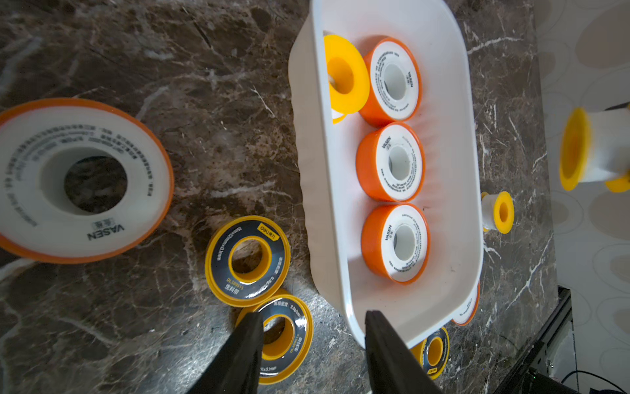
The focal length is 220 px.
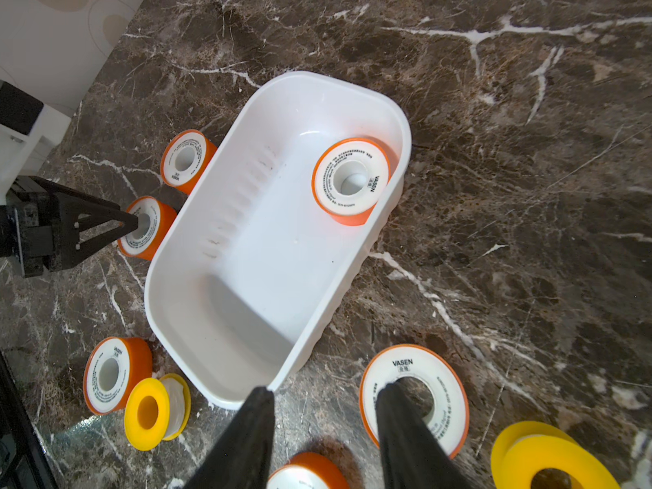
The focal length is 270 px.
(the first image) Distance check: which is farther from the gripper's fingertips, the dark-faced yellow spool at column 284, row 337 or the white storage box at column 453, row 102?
the white storage box
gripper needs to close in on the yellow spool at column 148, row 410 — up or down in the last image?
down
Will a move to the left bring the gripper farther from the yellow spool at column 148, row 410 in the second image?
no
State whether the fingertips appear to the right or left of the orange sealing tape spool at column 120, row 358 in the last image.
right
